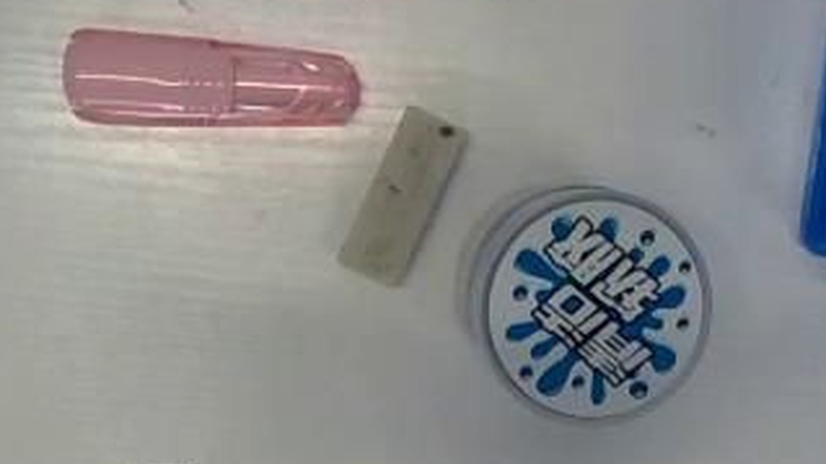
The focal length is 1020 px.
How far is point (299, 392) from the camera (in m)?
0.336
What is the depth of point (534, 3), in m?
0.320
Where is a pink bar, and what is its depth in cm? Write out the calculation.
Location: (128, 79)
Edge pixels: (66, 73), (358, 96)
Apparent span = √((358 - 66)² + (96 - 73)²) = 293 px
Physical span ≈ 8.5 cm
Depth = focal length × physical span / apparent span = 1020 × 8.5 / 293 = 29.6 cm
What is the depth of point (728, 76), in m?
0.331
